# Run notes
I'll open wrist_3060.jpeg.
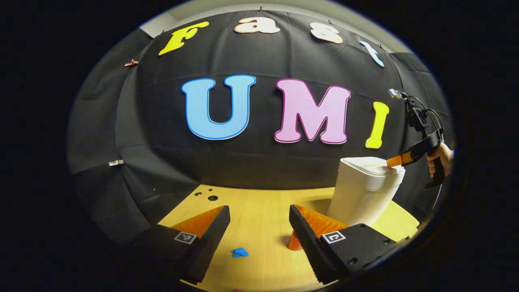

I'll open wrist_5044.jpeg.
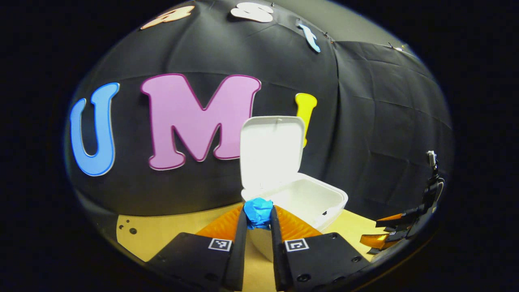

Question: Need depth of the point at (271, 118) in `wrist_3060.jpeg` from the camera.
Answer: 20.8 inches.

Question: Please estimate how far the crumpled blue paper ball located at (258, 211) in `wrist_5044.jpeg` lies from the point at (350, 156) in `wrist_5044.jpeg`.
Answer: Just about 29.9 inches.

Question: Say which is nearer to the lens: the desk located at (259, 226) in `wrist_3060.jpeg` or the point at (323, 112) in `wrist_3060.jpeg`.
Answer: The desk located at (259, 226) in `wrist_3060.jpeg` is the nearer one.

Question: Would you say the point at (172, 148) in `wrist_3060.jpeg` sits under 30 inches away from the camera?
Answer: Yes

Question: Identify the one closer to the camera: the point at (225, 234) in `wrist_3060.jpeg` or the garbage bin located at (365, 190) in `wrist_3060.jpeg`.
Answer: The garbage bin located at (365, 190) in `wrist_3060.jpeg` is closer.

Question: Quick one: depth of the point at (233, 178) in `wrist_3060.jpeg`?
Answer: Estimated at 25.0 inches.

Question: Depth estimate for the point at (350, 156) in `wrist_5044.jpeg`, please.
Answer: I'd say 25.3 inches.

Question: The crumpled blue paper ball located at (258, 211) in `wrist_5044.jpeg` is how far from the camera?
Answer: Close to 4.8 inches.

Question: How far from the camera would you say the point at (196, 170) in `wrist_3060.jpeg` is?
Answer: Close to 23.8 inches.

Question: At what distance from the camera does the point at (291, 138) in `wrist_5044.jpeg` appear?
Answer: About 13.7 inches from the camera.

